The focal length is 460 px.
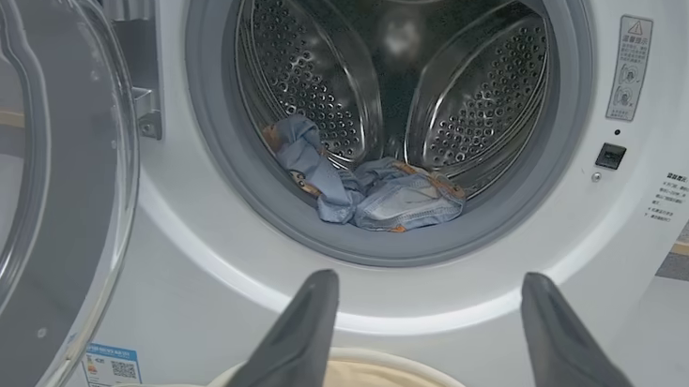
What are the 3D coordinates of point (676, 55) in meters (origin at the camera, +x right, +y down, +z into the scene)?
(0.258, -0.112, 0.325)

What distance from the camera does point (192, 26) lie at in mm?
399

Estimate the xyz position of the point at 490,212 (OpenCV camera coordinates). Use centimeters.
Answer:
(14.6, 1.8, 44.9)

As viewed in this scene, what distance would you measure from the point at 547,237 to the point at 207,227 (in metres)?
0.338

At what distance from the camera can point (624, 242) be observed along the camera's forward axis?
40.1cm

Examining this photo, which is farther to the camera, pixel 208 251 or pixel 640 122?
pixel 208 251

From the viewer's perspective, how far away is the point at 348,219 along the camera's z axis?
52.1 centimetres

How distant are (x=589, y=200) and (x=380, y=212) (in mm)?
220

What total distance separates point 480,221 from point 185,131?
28.4 centimetres

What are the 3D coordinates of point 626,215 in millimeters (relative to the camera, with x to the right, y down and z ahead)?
(262, 19, 390)

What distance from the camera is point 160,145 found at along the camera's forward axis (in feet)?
1.491

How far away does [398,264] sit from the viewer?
477 mm

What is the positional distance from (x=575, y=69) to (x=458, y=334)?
296mm

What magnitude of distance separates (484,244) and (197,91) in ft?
0.965

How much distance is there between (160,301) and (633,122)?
496 millimetres

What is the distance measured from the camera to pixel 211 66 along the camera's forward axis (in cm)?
41.4

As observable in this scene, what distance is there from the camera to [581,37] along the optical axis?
13.50 inches

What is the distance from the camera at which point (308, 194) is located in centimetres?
52.5

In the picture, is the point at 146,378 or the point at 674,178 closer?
the point at 674,178

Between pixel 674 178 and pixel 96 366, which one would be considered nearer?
pixel 674 178

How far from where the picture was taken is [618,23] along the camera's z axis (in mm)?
335
